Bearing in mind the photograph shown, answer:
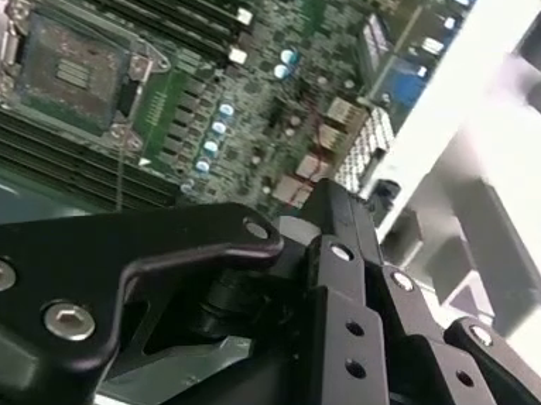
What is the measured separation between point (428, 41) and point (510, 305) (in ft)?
0.452

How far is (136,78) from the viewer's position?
34.5 cm

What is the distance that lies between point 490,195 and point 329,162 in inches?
4.37

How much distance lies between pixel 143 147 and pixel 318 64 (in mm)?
124

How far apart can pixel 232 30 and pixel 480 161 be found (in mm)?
180

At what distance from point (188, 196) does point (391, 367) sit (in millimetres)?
288

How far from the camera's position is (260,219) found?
12.0cm

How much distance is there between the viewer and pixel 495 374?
0.349ft

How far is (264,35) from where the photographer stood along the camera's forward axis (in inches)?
12.90

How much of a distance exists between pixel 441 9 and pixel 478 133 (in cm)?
16.9

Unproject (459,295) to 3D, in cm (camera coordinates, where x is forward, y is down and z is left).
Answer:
(39.4, 6.7, -13.6)

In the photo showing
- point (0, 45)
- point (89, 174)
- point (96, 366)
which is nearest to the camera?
point (96, 366)

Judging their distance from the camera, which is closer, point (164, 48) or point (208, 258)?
point (208, 258)

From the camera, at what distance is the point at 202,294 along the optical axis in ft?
0.355

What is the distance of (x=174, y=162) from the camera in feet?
1.216

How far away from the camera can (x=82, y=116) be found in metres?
0.359

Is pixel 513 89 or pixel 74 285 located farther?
pixel 513 89

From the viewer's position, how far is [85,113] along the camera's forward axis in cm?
35.7

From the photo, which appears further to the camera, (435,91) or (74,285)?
(435,91)

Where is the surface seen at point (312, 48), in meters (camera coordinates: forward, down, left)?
(0.330, -0.089, -0.025)

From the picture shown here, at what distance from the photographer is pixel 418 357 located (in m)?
0.098

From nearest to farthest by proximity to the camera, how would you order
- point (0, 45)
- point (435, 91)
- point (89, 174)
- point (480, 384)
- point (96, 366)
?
point (96, 366)
point (480, 384)
point (435, 91)
point (0, 45)
point (89, 174)

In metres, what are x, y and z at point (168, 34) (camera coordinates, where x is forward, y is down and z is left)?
(0.332, -0.097, 0.058)
